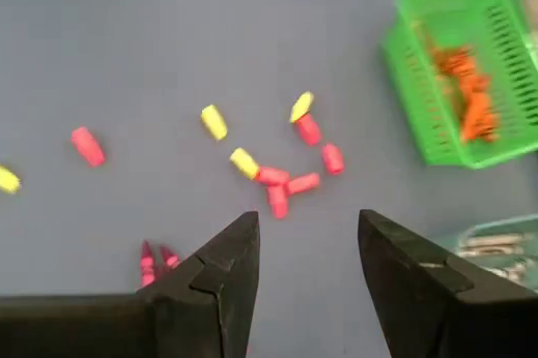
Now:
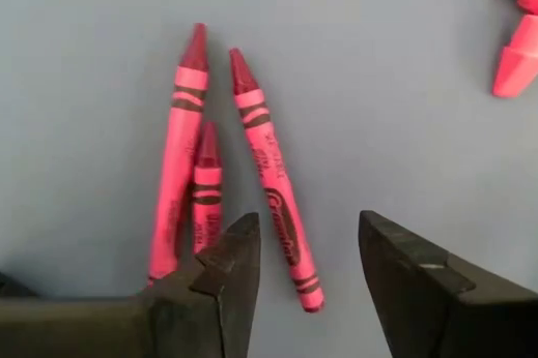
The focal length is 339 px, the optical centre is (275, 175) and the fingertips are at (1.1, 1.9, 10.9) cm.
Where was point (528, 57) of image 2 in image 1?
[278, 203]
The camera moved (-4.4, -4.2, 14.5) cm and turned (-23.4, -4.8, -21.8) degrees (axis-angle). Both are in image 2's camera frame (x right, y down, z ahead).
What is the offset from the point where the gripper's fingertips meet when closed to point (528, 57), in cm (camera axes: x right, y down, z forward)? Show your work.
Same point in image 1: (278, 203)
Lens distortion: small
Without the rotation = (278, 203) rotated by (23.4, 4.8, 21.8) degrees = (323, 68)
Disparity in x = 323 - 528 = -205 px
Pixels from centre = 323 - 275 = 48 px
Depth = (focal length · move right - pixels from centre · move ahead) / disparity = (339 · (-4.4) - 48 · 14.5) / (-205) = (-1491.6 - 696) / (-205) = -2187.6 / (-205) = 10.7 cm
Right of the camera = (x - centre x) · depth / focal length = (528 - 275) · 10.7 / 339 = 8.0 cm
Down from the camera = (y - centre y) · depth / focal length = (57 - 175) · 10.7 / 339 = -3.7 cm
Offset = (right, down, depth) - fingertips = (8.0, -3.7, 10.7) - (1.1, 1.9, 10.9) = (6.9, -5.6, -0.2) cm
Between the fingers? no
